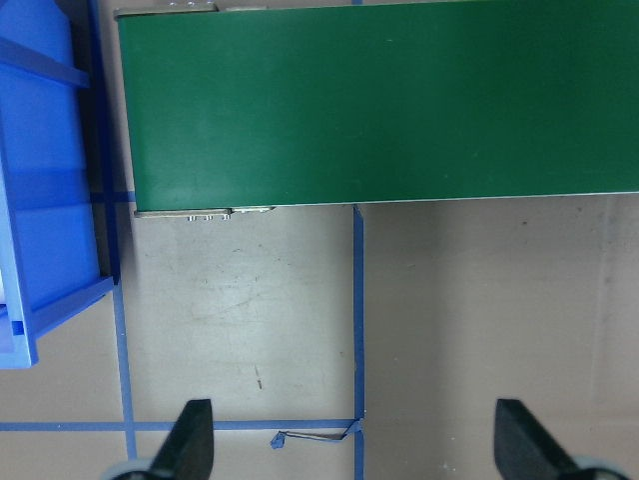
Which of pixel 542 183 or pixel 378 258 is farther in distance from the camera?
pixel 378 258

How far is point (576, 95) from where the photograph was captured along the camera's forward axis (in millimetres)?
360

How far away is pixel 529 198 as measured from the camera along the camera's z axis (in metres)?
0.441

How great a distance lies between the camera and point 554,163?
36.6cm

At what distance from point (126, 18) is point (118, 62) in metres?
0.082

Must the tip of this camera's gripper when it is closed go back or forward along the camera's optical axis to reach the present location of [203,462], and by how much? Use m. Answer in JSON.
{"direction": "back", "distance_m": 0.027}

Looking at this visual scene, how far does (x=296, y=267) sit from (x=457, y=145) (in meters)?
0.188

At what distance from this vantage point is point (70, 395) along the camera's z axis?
1.562ft

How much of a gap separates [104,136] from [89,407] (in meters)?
0.276

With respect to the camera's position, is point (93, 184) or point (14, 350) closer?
point (14, 350)

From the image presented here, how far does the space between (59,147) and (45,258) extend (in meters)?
0.097

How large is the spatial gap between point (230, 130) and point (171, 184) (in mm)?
64

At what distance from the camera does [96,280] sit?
43.7 centimetres

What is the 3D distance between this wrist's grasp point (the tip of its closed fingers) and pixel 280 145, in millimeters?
251

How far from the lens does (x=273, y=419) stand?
47.9 centimetres

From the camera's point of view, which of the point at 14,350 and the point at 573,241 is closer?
the point at 14,350

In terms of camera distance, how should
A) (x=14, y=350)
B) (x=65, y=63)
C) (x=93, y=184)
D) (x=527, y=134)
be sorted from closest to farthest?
(x=14, y=350), (x=527, y=134), (x=65, y=63), (x=93, y=184)

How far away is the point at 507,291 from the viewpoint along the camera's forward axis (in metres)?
0.455

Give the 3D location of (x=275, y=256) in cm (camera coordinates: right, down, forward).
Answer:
(-4.6, 1.4, 45.2)

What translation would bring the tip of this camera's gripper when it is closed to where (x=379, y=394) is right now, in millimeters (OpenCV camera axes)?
(47, 98, 313)

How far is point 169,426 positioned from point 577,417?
42.2cm

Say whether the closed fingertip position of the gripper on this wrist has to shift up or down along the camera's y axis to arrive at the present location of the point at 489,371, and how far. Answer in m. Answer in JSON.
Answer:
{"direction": "down", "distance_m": 0.073}

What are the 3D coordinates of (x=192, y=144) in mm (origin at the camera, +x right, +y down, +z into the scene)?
(-103, -77, 368)

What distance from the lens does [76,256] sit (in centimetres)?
41.0

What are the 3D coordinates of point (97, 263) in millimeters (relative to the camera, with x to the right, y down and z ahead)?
(-217, 21, 448)

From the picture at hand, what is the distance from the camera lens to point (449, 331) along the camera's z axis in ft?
1.516

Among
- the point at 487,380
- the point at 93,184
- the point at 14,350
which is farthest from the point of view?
the point at 487,380
